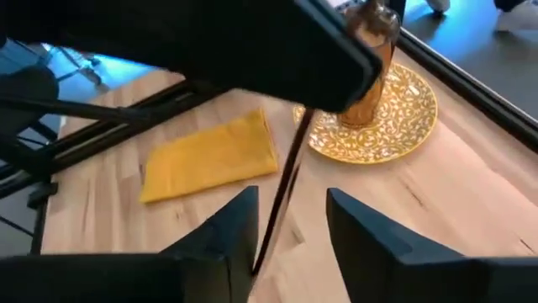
What would the yellow napkin measure tip to tip?
Approx. 22.6cm.
